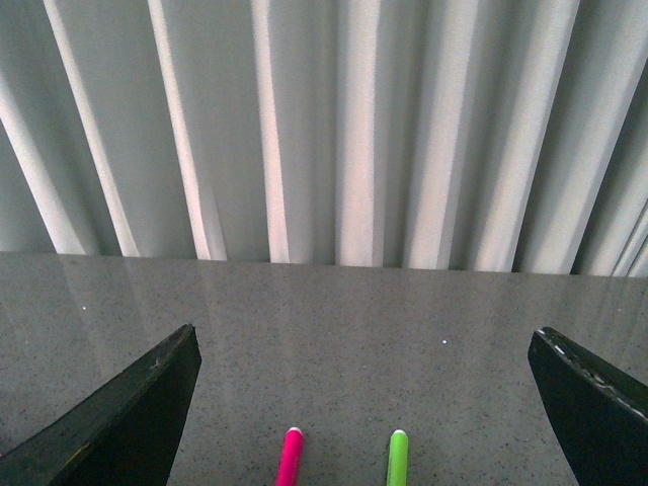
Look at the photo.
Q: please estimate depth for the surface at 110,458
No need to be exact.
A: approximately 0.07 m
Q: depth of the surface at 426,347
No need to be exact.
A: approximately 0.49 m
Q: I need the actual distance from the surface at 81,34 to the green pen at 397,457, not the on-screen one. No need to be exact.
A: approximately 0.60 m
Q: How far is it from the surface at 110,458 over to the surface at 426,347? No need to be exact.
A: approximately 0.46 m
